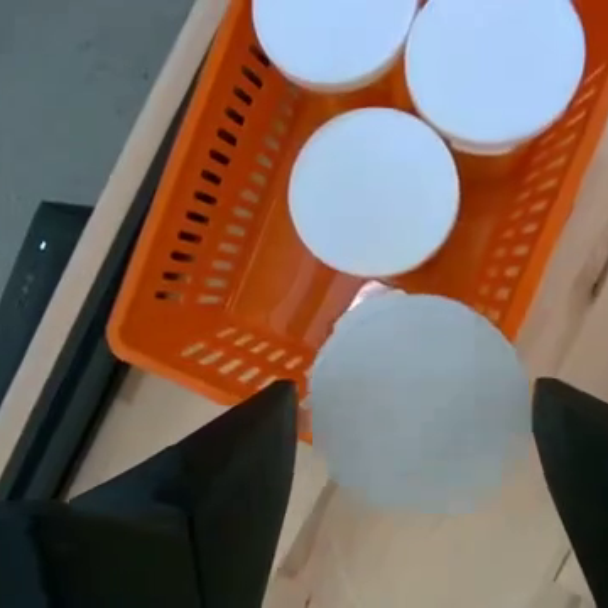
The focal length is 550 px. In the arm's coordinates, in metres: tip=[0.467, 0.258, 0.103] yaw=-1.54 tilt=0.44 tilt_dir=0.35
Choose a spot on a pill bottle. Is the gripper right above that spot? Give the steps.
Pill bottle: at (418, 401)
Spot straight below the gripper: (421, 404)
Gap right in the image: about 0.000 m
Gap up in the image: about 0.002 m
Image right, in the arm's axes = (cos(yaw), sin(yaw)) = (cos(-1.54), sin(-1.54)) = (0.031, -1.000)
Image up, in the arm's axes = (-sin(yaw), cos(yaw)) = (1.000, 0.031)
Move = gap right * image right + gap up * image up = 0.000 * (0.031, -1.000) + 0.002 * (1.000, 0.031) = (0.002, 0.000) m
Target = tip + move = (0.467, 0.258) + (0.002, 0.000) = (0.469, 0.258) m
Length of the move = sqrt(0.002^2 + 0.000^2) = 0.002 m
Lined up (within 0.02 m)? 0.002 < 0.02, so yes
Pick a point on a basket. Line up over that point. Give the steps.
Basket: at (178, 267)
Spot straight below the gripper: (421, 404)
Gap right in the image: about -0.080 m
Gap up in the image: about 0.037 m
Image right, in the arm's axes = (cos(yaw), sin(yaw)) = (cos(-1.54), sin(-1.54)) = (0.031, -1.000)
Image up, in the arm's axes = (-sin(yaw), cos(yaw)) = (1.000, 0.031)
Move = gap right * image right + gap up * image up = -0.080 * (0.031, -1.000) + 0.037 * (1.000, 0.031) = (0.035, 0.081) m
Target = tip + move = (0.467, 0.258) + (0.035, 0.081) = (0.502, 0.339) m
Length of the move = sqrt(0.035^2 + 0.081^2) = 0.088 m
Lined up to begin with (within 0.02 m)? 0.088 >= 0.02, so no
